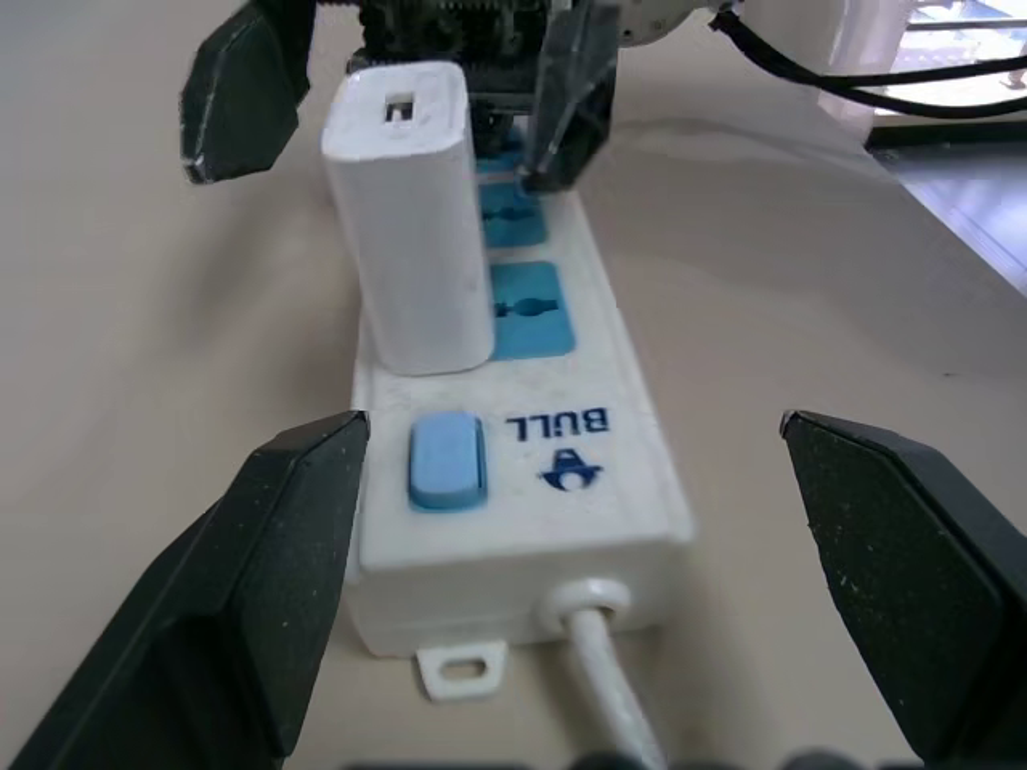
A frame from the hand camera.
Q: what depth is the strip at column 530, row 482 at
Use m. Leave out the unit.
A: 0.110
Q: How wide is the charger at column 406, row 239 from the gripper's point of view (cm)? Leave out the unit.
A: 2.3
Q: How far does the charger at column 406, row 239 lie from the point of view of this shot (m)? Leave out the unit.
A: 0.106
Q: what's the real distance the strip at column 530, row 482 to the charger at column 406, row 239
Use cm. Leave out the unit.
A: 4.6
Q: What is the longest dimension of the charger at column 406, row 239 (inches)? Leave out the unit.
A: 2.3
